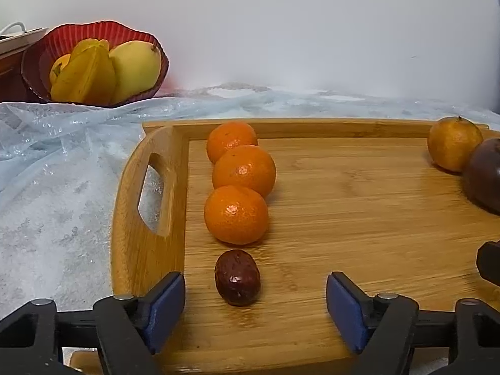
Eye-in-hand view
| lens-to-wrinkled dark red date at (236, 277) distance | 17.0 cm. |
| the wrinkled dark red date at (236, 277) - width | 2.1 cm. |
